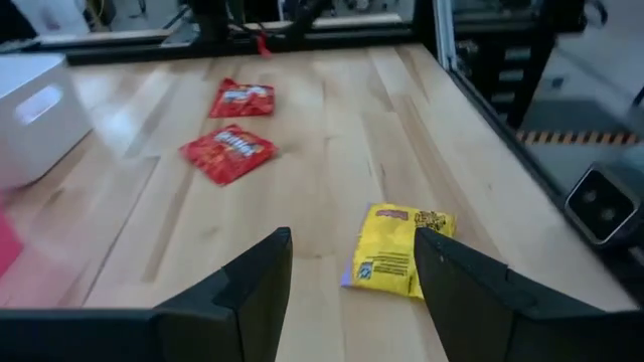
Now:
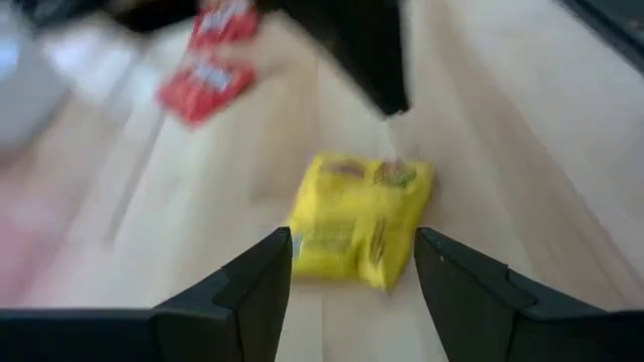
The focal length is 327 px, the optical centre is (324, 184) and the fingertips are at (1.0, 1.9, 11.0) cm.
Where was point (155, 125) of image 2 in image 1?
[184, 177]
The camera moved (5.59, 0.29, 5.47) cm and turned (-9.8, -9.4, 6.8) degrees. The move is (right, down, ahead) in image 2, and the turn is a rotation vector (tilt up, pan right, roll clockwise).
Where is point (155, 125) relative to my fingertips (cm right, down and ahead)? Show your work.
Same point in image 1: (184, 177)
Lens distortion: small
Corrected for the turn = (184, 177) rotated by (9.8, 9.4, -6.8) degrees = (239, 135)
Parallax in x = 239 − 155 = 84 px
Pixels from centre = 239 − 324 = -85 px
Depth = (focal length × move right − pixels from centre × move ahead) / parallax = (327 × 5.59 − (-85) × 5.47) / 84 = (1827.93 − (-464.95)) / 84 = 2292.88 / 84 = 27.3 cm
Right of the camera = (x − centre x) × depth / focal length = (155 − 324) × 27.3 / 327 = -14.1 cm
Down from the camera = (y − centre y) × depth / focal length = (125 − 184) × 27.3 / 327 = -4.9 cm
Offset = (right, down, depth) − fingertips = (-14.1, -4.9, 27.3) − (1.0, 1.9, 11.0) = (-15.1, -6.8, 16.3) cm
Between the fingers? no
